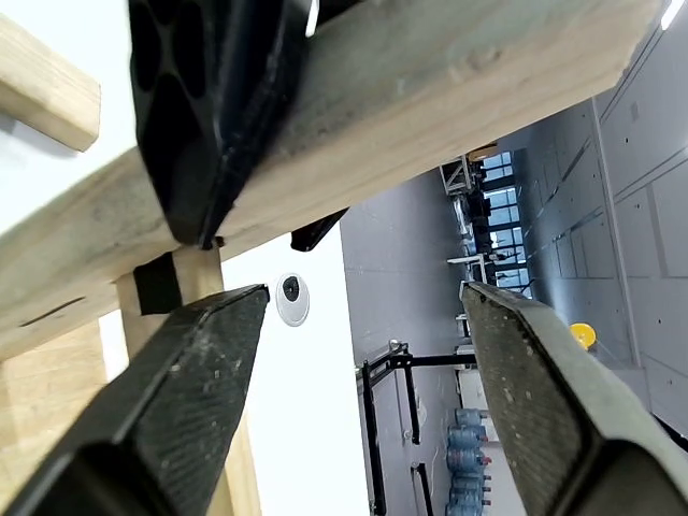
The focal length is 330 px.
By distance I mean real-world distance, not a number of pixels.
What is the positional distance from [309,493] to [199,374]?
306 mm

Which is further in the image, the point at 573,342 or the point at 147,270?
the point at 147,270

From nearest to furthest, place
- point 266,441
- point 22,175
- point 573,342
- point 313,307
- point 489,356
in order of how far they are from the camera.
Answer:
point 573,342 → point 489,356 → point 22,175 → point 266,441 → point 313,307

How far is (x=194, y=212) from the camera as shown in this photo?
66 millimetres

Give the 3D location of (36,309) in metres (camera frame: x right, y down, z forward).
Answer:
(-0.098, 0.011, 0.099)

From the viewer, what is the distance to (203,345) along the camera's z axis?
0.064 metres

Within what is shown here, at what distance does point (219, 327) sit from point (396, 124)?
2.22 inches

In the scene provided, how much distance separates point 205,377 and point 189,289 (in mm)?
31

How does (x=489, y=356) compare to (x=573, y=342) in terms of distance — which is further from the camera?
(x=489, y=356)

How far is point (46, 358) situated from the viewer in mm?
157

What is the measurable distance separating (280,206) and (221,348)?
39mm

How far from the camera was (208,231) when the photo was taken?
0.069 meters

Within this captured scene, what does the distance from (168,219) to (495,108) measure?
0.073 meters

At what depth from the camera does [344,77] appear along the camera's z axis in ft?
0.200

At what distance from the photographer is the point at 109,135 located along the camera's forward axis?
0.637ft

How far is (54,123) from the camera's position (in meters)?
0.166

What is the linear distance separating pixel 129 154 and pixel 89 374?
0.153 m

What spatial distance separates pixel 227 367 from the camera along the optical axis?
7.5 cm

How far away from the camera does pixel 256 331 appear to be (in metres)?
0.095

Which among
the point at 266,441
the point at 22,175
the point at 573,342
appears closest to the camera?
the point at 573,342

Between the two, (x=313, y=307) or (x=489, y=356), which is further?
(x=313, y=307)

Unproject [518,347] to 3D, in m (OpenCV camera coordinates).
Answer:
(0.033, 0.015, 0.066)

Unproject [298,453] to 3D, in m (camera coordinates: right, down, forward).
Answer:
(-0.054, 0.165, 0.300)
